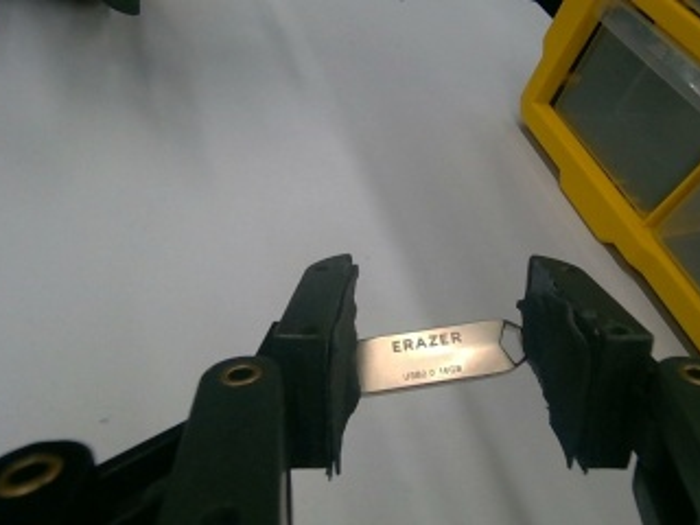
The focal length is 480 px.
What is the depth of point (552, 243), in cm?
28.8
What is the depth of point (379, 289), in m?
0.228
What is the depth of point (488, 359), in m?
0.084
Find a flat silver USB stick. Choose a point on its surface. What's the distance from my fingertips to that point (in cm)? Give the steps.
Where the fingertips would meet: at (437, 290), depth: about 11.2 cm
Flat silver USB stick: at (434, 355), depth: about 8.5 cm
Forward = object depth - fingertip depth = 8.5 - 11.2 = -2.7 cm
Right of the fingertips: about -0.3 cm
Down from the fingertips: about 1.0 cm
Straight-line distance = sqrt(forward^2 + right^2 + down^2) = sqrt((-2.7)^2 + (-0.3)^2 + 1.0^2) = 2.9 cm
